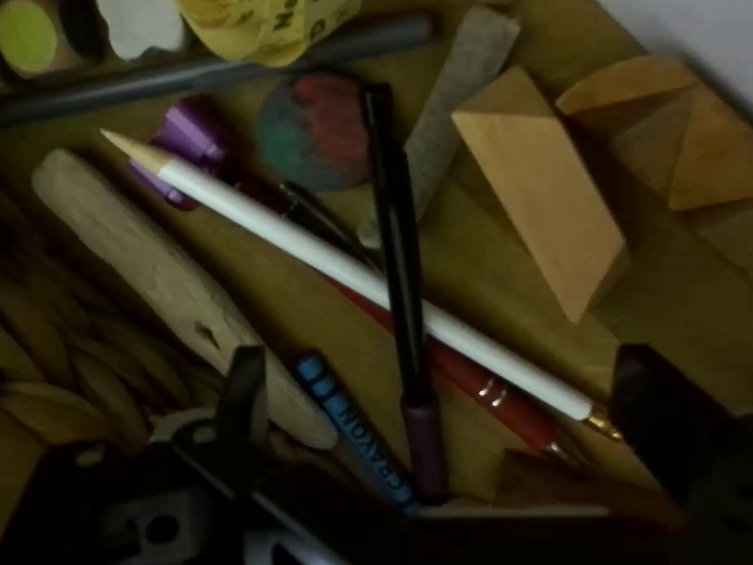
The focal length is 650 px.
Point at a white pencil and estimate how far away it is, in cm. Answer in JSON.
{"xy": [197, 184], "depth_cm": 18.3}
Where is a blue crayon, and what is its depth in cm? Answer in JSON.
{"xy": [322, 387], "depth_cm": 20.5}
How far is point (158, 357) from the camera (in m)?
0.20
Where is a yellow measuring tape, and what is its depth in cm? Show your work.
Pixel: (264, 8)
Endpoints: (182, 13), (355, 13)
Size in pixels = 355 - 182 = 173 px
Real size ≈ 4.0 cm
Distance = focal length * real size / size in pixels = 650 * 4.0 / 173 = 15.0 cm
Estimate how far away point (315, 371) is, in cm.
20.4
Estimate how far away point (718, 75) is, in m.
0.14
